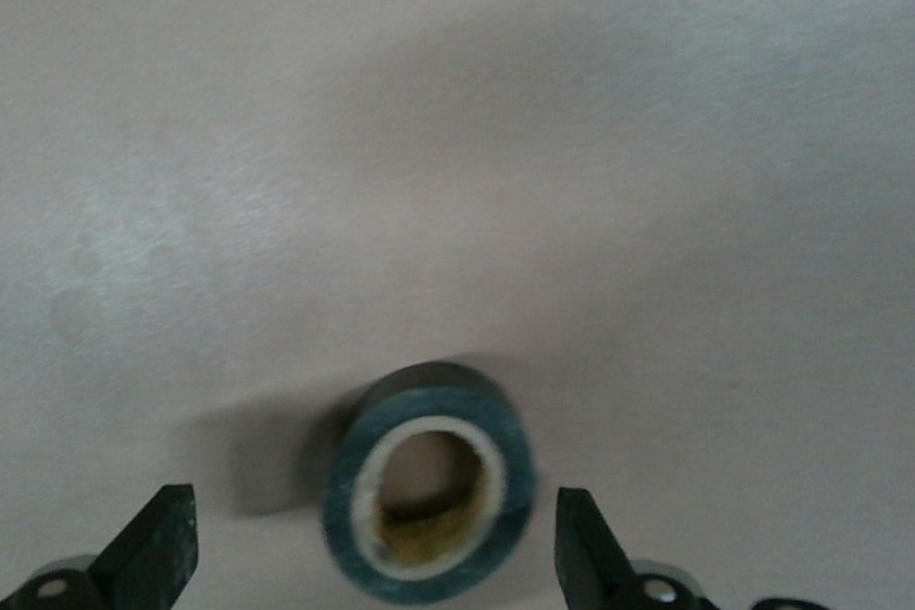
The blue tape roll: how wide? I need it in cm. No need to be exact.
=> ~5 cm.
